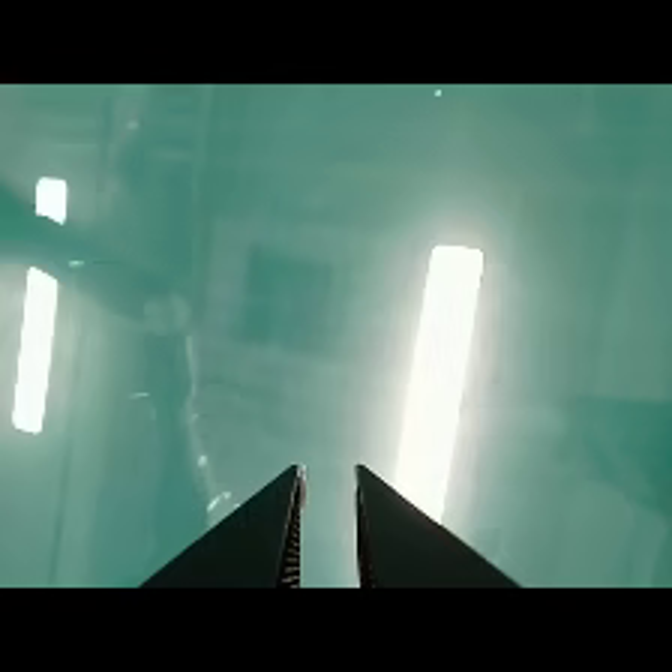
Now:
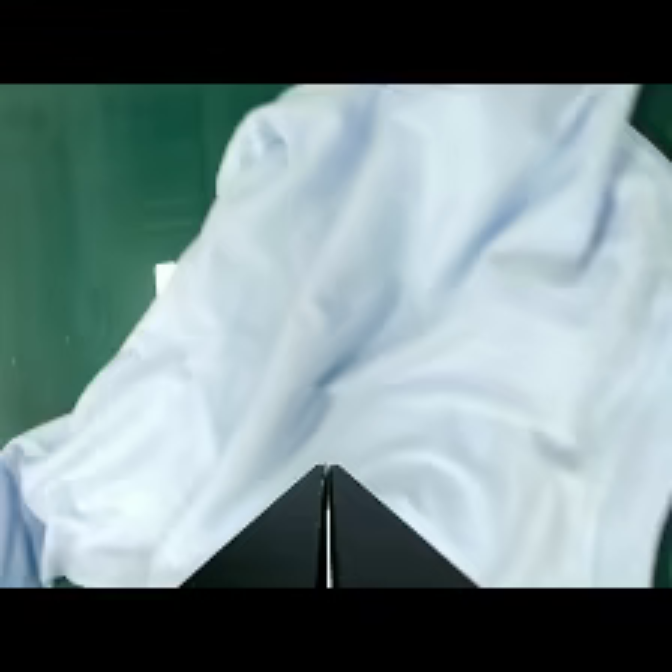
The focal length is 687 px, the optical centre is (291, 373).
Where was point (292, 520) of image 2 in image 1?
on the gripper
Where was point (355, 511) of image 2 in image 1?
on the gripper
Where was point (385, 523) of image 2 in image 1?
on the gripper
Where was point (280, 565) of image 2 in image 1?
on the gripper
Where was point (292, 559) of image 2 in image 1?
on the gripper
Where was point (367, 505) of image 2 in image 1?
on the gripper
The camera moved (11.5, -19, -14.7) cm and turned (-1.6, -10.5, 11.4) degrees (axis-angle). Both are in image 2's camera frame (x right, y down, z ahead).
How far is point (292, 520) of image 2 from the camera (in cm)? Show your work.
Same point in image 1: it moves with the camera, so can't triangulate
Estimated depth ≈ 13.1 cm
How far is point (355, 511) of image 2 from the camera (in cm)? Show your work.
Same point in image 1: it moves with the camera, so can't triangulate
Estimated depth ≈ 13.6 cm
